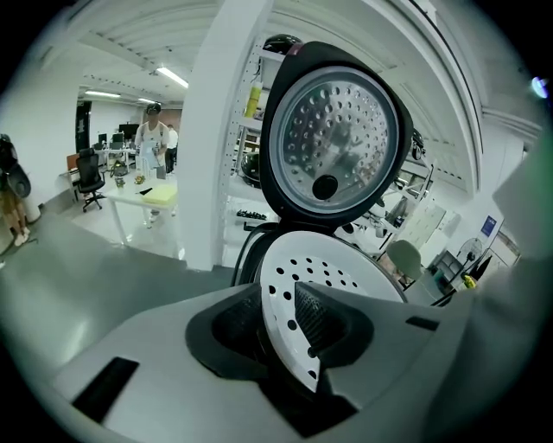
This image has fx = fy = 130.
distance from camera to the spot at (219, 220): 925 millimeters
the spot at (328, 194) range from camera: 227 millimeters
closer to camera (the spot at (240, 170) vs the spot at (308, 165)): The spot at (308, 165)
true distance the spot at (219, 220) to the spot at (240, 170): 473 millimeters
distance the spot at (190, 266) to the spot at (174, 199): 601 millimeters
